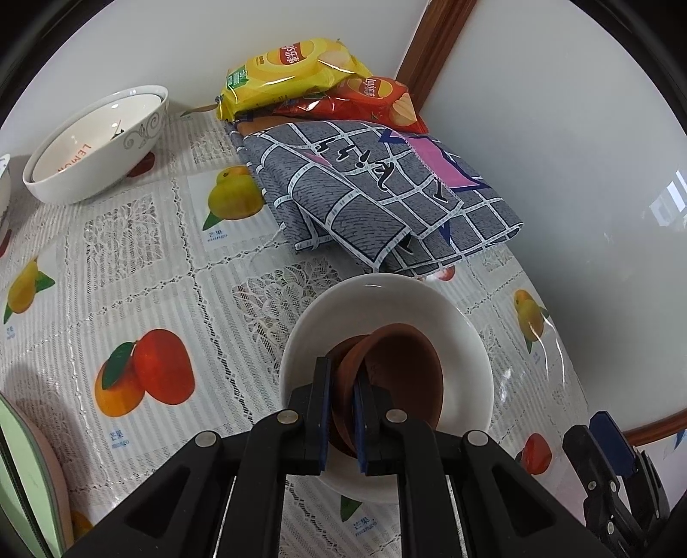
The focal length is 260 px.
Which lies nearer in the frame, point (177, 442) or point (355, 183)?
point (177, 442)

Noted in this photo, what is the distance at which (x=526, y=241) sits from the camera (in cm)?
37.3

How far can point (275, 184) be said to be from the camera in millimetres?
196

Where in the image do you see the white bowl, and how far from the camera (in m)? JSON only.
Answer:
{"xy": [468, 339], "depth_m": 0.148}

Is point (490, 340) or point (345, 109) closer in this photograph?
point (490, 340)

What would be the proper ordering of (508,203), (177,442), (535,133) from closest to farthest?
(177,442)
(535,133)
(508,203)

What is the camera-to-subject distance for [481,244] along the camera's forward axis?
0.241 m

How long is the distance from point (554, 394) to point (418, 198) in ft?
0.899

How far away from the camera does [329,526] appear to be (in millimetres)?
124

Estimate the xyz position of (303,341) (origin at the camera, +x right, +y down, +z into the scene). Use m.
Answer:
(-0.017, 0.020, 0.122)

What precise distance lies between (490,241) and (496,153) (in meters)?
0.253

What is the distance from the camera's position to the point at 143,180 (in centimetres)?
19.7

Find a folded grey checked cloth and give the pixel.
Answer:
(378, 202)

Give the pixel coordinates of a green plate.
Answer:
(37, 483)

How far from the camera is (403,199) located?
229 millimetres

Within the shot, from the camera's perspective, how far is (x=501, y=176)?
36.6 cm

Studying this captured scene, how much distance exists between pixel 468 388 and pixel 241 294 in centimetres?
16.4

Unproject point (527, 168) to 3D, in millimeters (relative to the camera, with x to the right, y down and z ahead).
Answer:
(314, -217, 315)

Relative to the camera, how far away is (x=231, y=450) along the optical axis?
0.065 meters
